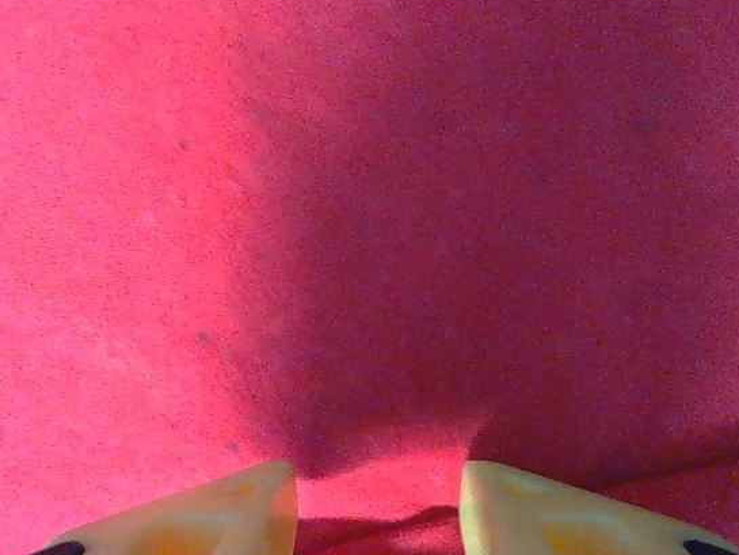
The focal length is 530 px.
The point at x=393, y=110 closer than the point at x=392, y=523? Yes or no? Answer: yes
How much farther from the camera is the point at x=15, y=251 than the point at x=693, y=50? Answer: 2.7cm more distance.
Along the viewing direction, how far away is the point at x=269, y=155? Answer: Close to 8.3cm.
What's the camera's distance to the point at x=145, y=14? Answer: The camera is 7.9cm from the point at x=145, y=14.
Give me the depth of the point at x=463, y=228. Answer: 7.9cm or so.
